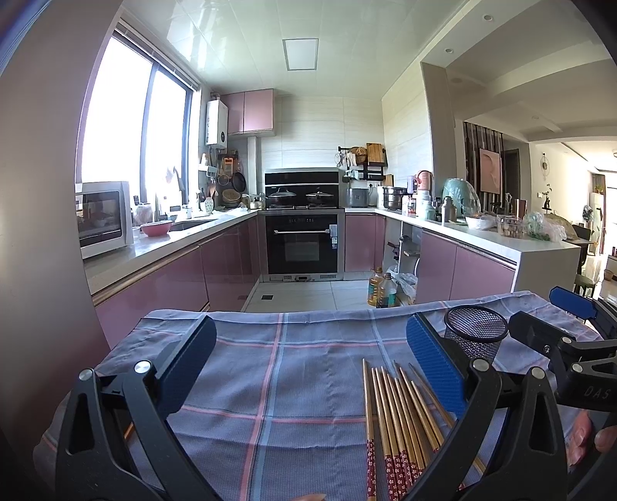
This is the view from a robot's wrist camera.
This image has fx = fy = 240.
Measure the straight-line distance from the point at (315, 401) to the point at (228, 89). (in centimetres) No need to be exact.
308 centimetres.
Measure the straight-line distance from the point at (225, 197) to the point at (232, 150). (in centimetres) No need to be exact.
66 centimetres.
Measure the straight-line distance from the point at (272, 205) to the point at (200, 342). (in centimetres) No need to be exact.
264 centimetres.
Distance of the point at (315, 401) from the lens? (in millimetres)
243 millimetres.
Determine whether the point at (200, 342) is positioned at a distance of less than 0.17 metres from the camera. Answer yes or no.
Yes.
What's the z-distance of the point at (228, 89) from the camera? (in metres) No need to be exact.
2.26 metres.
